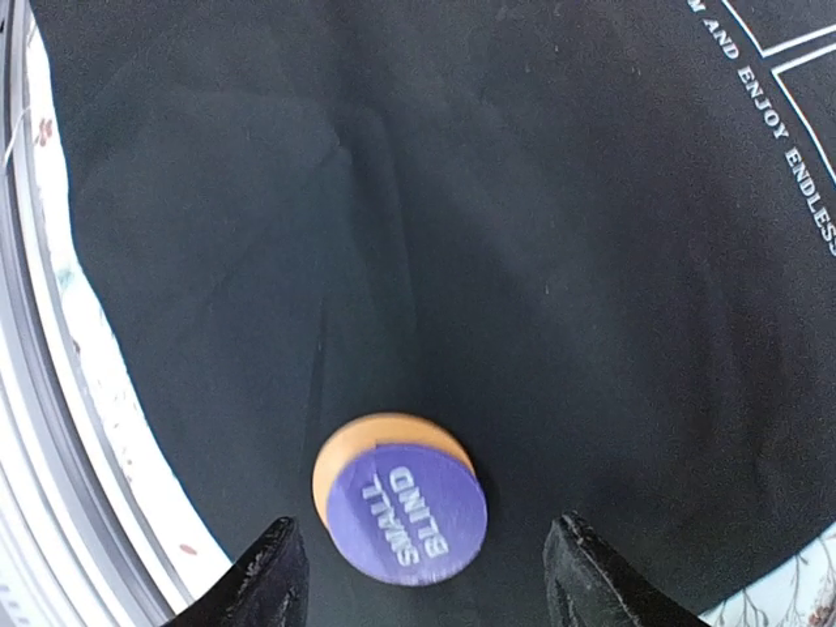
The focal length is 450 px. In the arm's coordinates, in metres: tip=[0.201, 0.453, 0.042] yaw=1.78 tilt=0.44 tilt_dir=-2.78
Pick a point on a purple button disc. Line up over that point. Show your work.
Purple button disc: at (408, 508)
Going straight down, the gripper lands at: (430, 509)
Error right in the picture ≈ -0.006 m
Error up in the picture ≈ 0.000 m
Picture right, in the arm's axes = (cos(yaw), sin(yaw)) = (cos(1.78), sin(1.78)) = (-0.208, 0.978)
Picture up, in the arm's axes = (-sin(yaw), cos(yaw)) = (-0.978, -0.208)
Move = error right × picture right + error up × picture up = -0.006 × (-0.208, 0.978) + 0.000 × (-0.978, -0.208) = (0.001, -0.006) m
Target = tip + move = (0.201, 0.453) + (0.001, -0.006) = (0.202, 0.447) m
Length of the move = √(0.001² + (-0.006)²) = 0.006 m
Lined up before the move (within 0.02 m)? 0.006 < 0.02, so yes
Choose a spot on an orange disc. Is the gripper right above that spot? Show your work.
Orange disc: at (375, 430)
Going straight down, the gripper lands at: (430, 509)
Error right in the picture ≈ -0.015 m
Error up in the picture ≈ 0.021 m
Picture right, in the arm's axes = (cos(yaw), sin(yaw)) = (cos(1.78), sin(1.78)) = (-0.208, 0.978)
Picture up, in the arm's axes = (-sin(yaw), cos(yaw)) = (-0.978, -0.208)
Move = error right × picture right + error up × picture up = -0.015 × (-0.208, 0.978) + 0.021 × (-0.978, -0.208) = (-0.017, -0.019) m
Target = tip + move = (0.201, 0.453) + (-0.017, -0.019) = (0.184, 0.434) m
Length of the move = √((-0.017)² + (-0.019)²) = 0.025 m
Lined up (within 0.02 m)? 0.025 ≥ 0.02, so no
